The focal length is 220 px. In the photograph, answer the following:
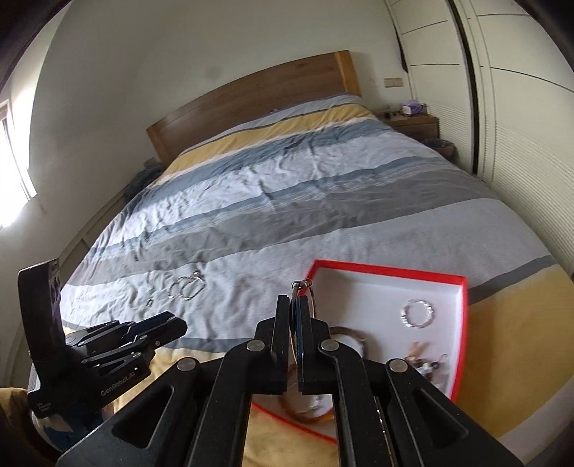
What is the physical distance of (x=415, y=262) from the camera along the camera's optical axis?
0.281 metres

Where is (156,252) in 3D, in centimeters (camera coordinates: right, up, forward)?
(-39.2, -2.4, 55.4)

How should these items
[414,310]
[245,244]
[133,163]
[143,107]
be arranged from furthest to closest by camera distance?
1. [133,163]
2. [143,107]
3. [245,244]
4. [414,310]

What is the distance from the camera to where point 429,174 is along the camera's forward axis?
17.38 inches

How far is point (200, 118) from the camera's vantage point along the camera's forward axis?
150.6 cm

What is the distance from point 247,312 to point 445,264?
300 mm

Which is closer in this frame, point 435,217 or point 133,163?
point 435,217

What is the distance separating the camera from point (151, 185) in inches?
53.52

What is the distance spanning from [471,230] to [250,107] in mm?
1704

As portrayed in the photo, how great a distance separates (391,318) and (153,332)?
0.255 meters

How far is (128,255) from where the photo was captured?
0.627 m

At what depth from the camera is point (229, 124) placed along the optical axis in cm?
155.3

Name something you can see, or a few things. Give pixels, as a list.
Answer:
- silver bracelet [417, 313]

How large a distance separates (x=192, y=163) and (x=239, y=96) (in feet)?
2.201

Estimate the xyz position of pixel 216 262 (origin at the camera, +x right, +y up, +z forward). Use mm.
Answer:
(-155, -37, 432)

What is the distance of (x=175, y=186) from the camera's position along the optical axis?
1084 millimetres

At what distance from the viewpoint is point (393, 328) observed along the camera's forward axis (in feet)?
0.749

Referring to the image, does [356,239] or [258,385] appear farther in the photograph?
[356,239]
